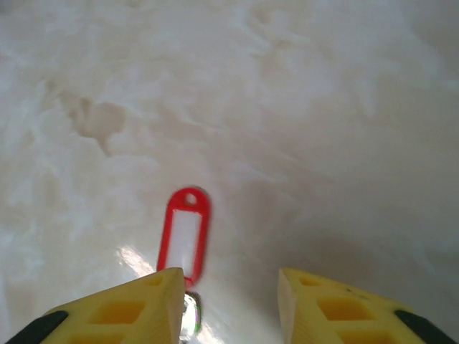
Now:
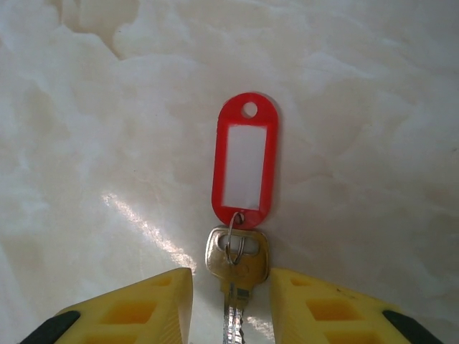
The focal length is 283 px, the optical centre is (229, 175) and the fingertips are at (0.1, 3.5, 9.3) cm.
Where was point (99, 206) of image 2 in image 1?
[80, 266]
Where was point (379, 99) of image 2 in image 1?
[280, 198]
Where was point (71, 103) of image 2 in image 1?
[72, 186]
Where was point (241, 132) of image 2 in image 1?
[183, 215]
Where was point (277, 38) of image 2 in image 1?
[212, 149]
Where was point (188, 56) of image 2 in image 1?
[153, 158]
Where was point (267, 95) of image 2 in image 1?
[203, 189]
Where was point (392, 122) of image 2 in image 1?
[288, 215]
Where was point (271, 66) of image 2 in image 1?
[207, 169]
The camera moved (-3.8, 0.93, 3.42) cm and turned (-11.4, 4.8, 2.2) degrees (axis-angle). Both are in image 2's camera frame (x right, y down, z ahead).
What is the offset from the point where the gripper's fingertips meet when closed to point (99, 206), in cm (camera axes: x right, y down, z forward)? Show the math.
Same point in image 1: (80, 266)
Lens distortion: small
Without the rotation = (80, 266) rotated by (11.4, -4.8, -2.2) degrees = (59, 216)
Parallax in x = 59 − 99 = -40 px
Pixels from centre = 59 − 229 = -170 px
Depth = (focal length × move right − pixels from centre × move ahead) / parallax = (283 × (-3.8) − (-170) × 3.42) / (-40) = (-1075.4 − (-581.4)) / (-40) = -494 / (-40) = 12.3 cm
Right of the camera = (x − centre x) × depth / focal length = (99 − 229) × 12.3 / 283 = -5.7 cm
Down from the camera = (y − centre y) × depth / focal length = (206 − 175) × 12.3 / 283 = 1.3 cm
Offset = (right, down, depth) − fingertips = (-5.7, 1.3, 12.3) − (0.1, 3.5, 9.3) = (-5.8, -2.2, 3.0) cm
Between the fingers? no
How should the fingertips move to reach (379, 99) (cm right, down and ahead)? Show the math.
Same point in image 1: (280, 198)
Lens distortion: small
Without the rotation = (280, 198) rotated by (11.4, -4.8, -2.2) degrees = (256, 140)
Parallax in x = 256 − 379 = -123 px
Pixels from centre = 256 − 229 = 27 px
Depth = (focal length × move right − pixels from centre × move ahead) / parallax = (283 × (-3.8) − 27 × 3.42) / (-123) = (-1075.4 − 92.34) / (-123) = -1167.74 / (-123) = 9.5 cm
Right of the camera = (x − centre x) × depth / focal length = (379 − 229) × 9.5 / 283 = 5.0 cm
Down from the camera = (y − centre y) × depth / focal length = (99 − 175) × 9.5 / 283 = -2.6 cm
Offset = (right, down, depth) − fingertips = (5.0, -2.6, 9.5) − (0.1, 3.5, 9.3) = (4.9, -6.1, 0.2) cm
Between the fingers? no
